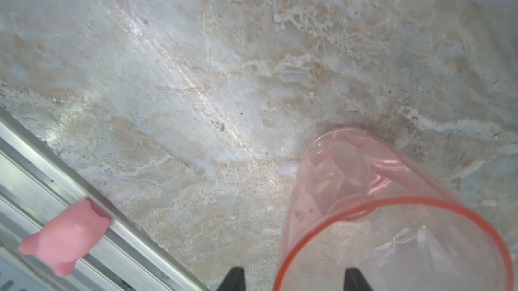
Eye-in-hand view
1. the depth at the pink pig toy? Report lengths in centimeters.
16.4cm.
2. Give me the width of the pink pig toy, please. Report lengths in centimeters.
2.9cm.
